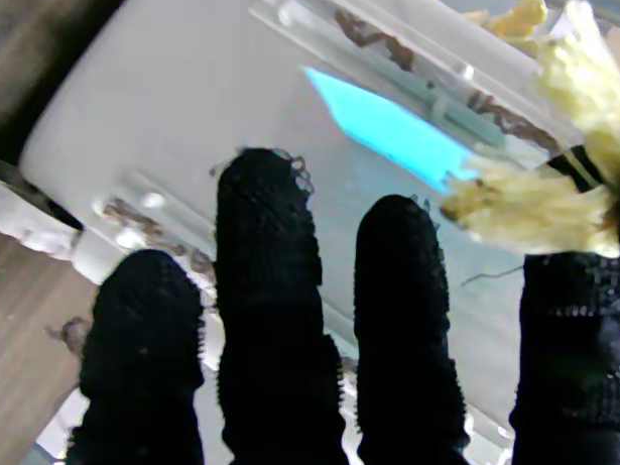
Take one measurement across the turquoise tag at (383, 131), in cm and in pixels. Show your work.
Real size ~ 2.1 cm
Endpoints: (372, 150), (400, 106)
Apparent size = sqrt((400 - 372)**2 + (150 - 106)**2) = 52 px
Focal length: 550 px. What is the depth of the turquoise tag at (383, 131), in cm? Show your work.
Depth = focal length * real size / apparent size = 550 * 2.1 / 52 = 22.2 cm
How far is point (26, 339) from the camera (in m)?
0.37
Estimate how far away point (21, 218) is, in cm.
22.8
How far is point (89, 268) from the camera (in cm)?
24.3
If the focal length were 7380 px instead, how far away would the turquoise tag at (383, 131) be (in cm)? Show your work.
Depth = focal length * real size / apparent size = 7380 * 2.1 / 52 = 298.0 cm
